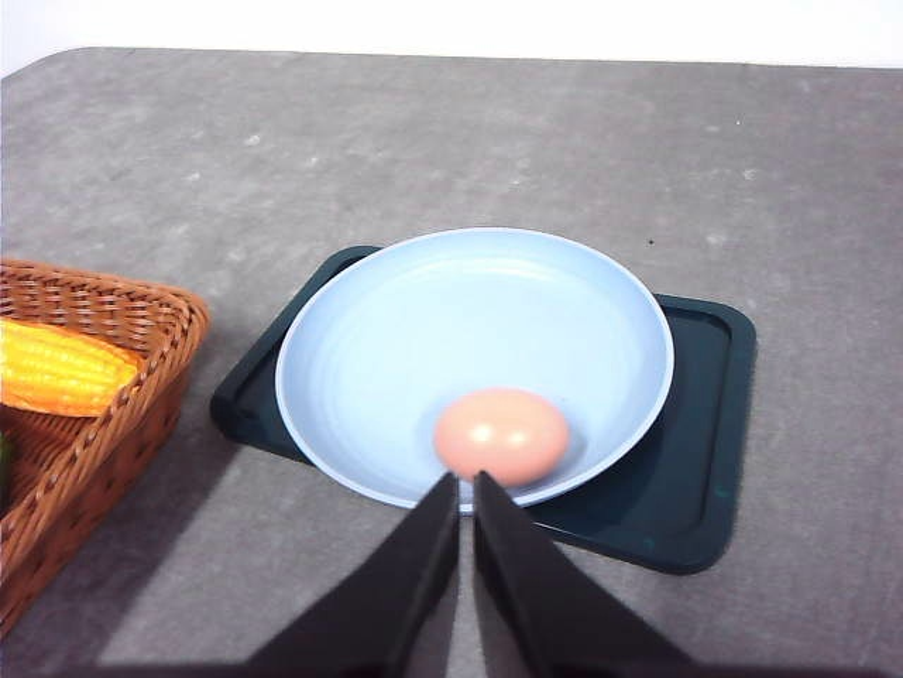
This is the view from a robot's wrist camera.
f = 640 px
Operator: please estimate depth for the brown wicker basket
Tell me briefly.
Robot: The brown wicker basket has a depth from the camera of 10.0 inches.
